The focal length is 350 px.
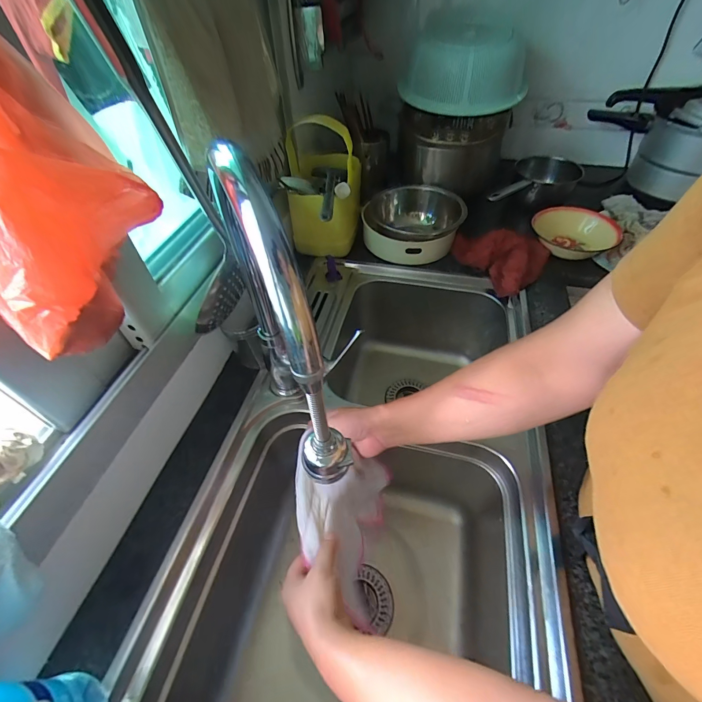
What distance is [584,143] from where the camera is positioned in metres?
1.03

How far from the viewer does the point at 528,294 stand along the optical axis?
2.238 ft

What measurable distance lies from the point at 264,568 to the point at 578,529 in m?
0.48

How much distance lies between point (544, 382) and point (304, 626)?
1.071 ft

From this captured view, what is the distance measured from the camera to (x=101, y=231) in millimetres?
241

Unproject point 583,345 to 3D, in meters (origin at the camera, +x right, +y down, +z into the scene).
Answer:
(0.203, -0.005, 0.304)

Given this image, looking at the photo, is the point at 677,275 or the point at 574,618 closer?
the point at 677,275

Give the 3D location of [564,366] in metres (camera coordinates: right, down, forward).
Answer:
(0.199, 0.014, 0.325)

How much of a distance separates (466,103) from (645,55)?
0.45 meters

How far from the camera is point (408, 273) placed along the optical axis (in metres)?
0.73

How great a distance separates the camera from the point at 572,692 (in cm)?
32.3

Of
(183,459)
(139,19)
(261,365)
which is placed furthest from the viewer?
(261,365)

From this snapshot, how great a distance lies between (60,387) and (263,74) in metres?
0.63

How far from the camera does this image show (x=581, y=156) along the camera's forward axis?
1057 mm

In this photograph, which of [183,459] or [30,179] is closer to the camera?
[30,179]

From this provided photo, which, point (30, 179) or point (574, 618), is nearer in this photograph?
point (30, 179)

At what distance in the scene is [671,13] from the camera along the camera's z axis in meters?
0.72

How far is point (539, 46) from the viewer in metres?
0.77

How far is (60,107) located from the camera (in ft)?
0.88

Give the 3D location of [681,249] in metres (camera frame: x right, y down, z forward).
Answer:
(0.204, -0.063, 0.216)

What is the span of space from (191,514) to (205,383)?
19.0 cm

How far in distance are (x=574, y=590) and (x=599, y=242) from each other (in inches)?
26.35

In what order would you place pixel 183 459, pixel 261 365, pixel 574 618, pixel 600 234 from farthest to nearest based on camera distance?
pixel 600 234, pixel 261 365, pixel 183 459, pixel 574 618
